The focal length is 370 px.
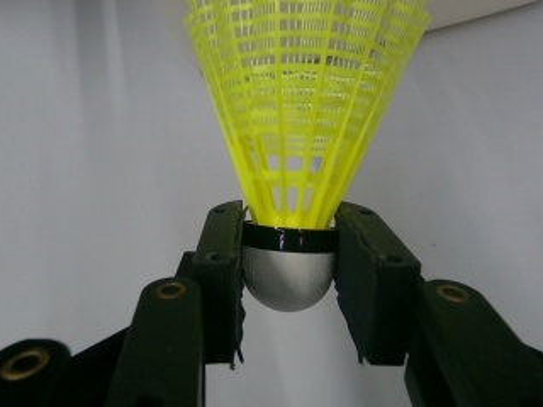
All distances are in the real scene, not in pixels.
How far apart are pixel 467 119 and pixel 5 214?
0.888 ft

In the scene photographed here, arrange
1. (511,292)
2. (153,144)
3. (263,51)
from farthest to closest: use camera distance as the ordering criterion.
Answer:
(153,144)
(511,292)
(263,51)

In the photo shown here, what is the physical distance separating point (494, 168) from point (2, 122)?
11.61 inches

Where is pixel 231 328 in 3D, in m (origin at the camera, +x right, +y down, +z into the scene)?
(-0.008, 0.025, 0.072)

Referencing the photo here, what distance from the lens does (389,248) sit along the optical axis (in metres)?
0.077

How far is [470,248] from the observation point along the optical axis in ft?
0.619

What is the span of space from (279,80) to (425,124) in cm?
15.9

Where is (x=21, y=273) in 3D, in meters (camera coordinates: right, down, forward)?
(-0.137, 0.039, 0.194)

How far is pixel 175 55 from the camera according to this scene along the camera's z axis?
23.8 centimetres

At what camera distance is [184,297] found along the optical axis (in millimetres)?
65

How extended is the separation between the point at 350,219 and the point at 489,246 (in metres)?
0.133

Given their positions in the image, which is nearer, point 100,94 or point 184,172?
point 184,172

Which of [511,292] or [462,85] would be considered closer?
[511,292]

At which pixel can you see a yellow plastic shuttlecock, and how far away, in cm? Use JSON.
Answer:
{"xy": [304, 111], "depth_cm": 8.2}

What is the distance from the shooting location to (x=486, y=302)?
0.219 ft

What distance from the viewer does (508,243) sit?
7.43 inches

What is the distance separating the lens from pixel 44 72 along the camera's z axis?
23.9 centimetres

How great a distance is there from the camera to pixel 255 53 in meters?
0.079
